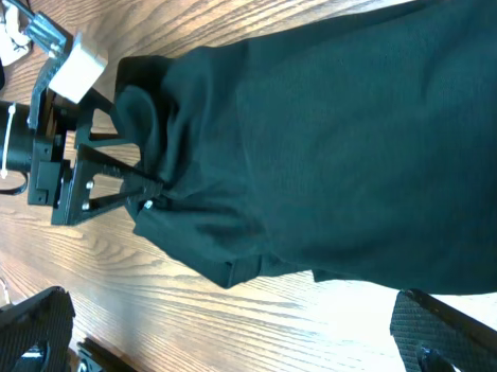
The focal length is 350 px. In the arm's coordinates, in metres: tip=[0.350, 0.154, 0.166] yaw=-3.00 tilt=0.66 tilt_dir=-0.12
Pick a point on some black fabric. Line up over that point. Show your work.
Black fabric: pixel (318, 131)
Going straight down, the gripper lands at: (381, 183)
Error right in the picture ≈ -0.041 m
Error up in the picture ≈ 0.029 m
Picture right, in the arm's axes = (cos(yaw), sin(yaw)) = (cos(-3.00), sin(-3.00)) = (-0.990, -0.141)
Picture up, in the arm's axes = (-sin(yaw), cos(yaw)) = (0.141, -0.990)
Move = error right · picture right + error up · picture up = -0.041 · (-0.990, -0.141) + 0.029 · (0.141, -0.990) = (0.045, -0.023) m
New position = tip + move = (0.350, 0.154) + (0.045, -0.023) = (0.395, 0.131) m
Length of the move = √(0.045² + (-0.023)²) = 0.051 m
Lined up before moving (within 0.02 m)? 0.051 ≥ 0.02, so no
